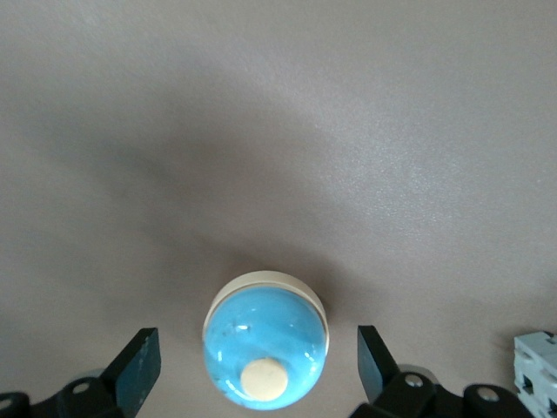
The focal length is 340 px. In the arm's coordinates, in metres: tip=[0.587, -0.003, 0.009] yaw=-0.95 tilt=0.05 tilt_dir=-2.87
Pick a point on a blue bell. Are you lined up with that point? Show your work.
Blue bell: pixel (266, 340)
Going straight down, the gripper lands at: (258, 333)
Error right in the image ≈ 0.005 m
Error up in the image ≈ 0.009 m, ignoring height (the point only appears below the landing spot because of the viewpoint)
Image right, in the arm's axes = (cos(yaw), sin(yaw)) = (cos(-0.95), sin(-0.95)) = (0.582, -0.813)
Image up, in the arm's axes = (-sin(yaw), cos(yaw)) = (0.813, 0.582)
Move = error right · image right + error up · image up = 0.005 · (0.582, -0.813) + 0.009 · (0.813, 0.582) = (0.010, 0.001) m
New position = tip + move = (0.587, -0.003) + (0.010, 0.001) = (0.597, -0.002) m
Length of the move = √(0.010² + 0.001²) = 0.010 m
Lined up (within 0.02 m)? 0.010 < 0.02, so yes
